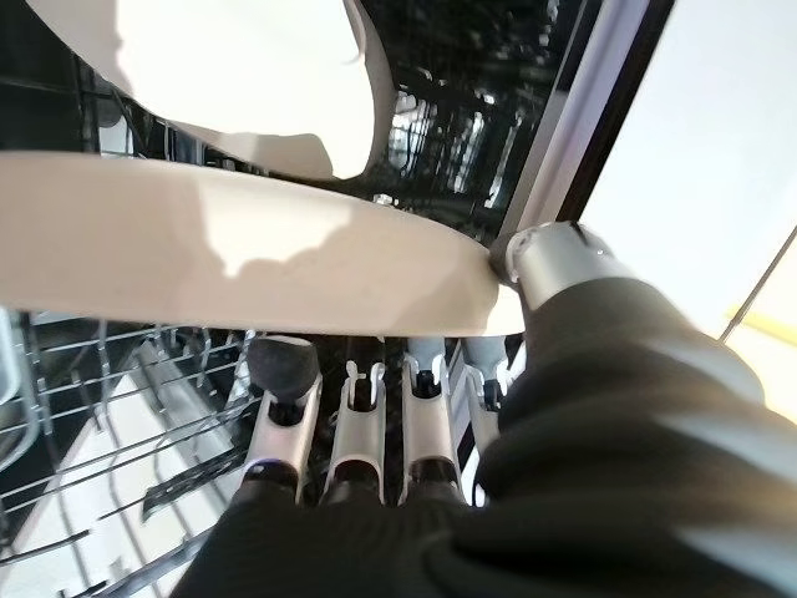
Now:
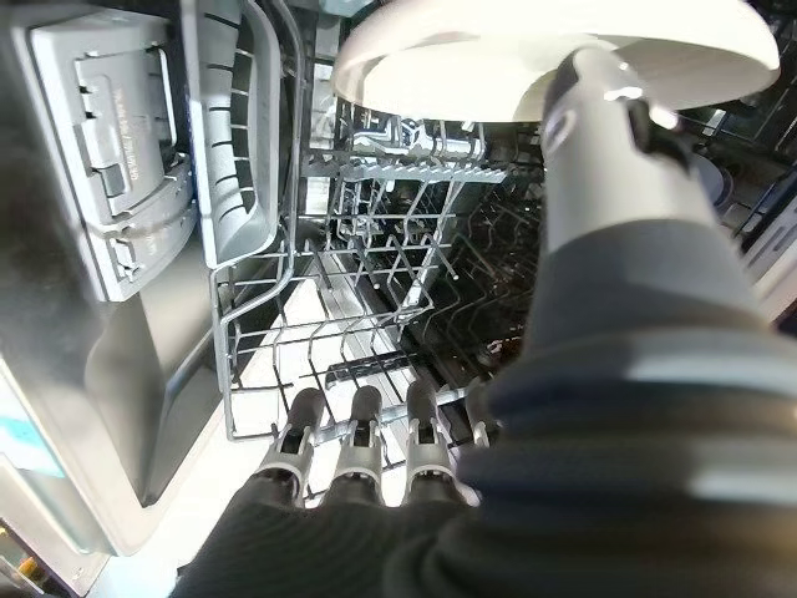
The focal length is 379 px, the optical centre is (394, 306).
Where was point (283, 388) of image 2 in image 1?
[75, 539]
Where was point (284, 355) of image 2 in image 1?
[75, 498]
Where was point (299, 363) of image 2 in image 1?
[97, 501]
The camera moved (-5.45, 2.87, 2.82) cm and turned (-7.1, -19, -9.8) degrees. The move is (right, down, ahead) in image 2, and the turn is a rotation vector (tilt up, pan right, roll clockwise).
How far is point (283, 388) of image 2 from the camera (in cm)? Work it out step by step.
Same point in image 1: (75, 539)
Lens distortion: small
With the camera's turn undone = (75, 539) rotated by (7.1, 19, 9.8) degrees = (236, 409)
Disparity in x = 236 − 283 = -47 px
Pixels from centre = 236 − 394 = -158 px
Depth = (focal length × move right − pixels from centre × move ahead) / disparity = (379 × (-5.45) − (-158) × 2.82) / (-47) = (-2065.55 − (-445.56)) / (-47) = -1619.99 / (-47) = 34.5 cm
